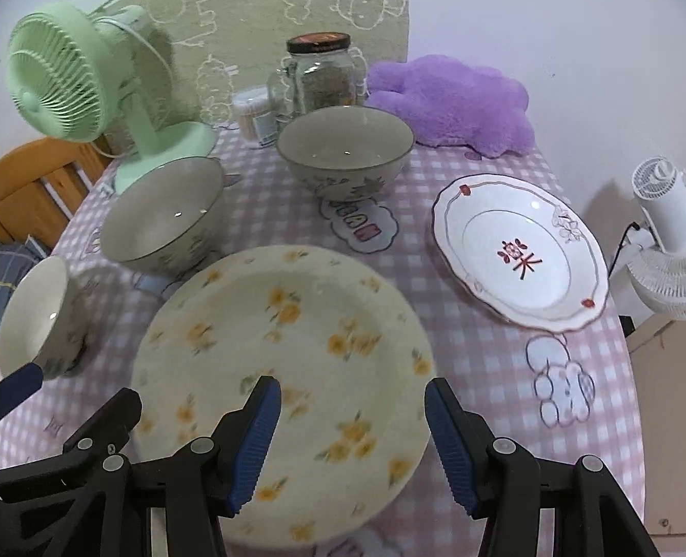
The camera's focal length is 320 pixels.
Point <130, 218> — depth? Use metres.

0.251 metres

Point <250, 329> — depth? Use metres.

0.226 metres

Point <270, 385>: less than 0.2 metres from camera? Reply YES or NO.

YES

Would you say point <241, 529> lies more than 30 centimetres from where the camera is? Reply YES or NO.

NO

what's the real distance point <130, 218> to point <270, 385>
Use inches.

9.9 inches

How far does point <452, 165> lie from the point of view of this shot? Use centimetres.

34.7 centimetres

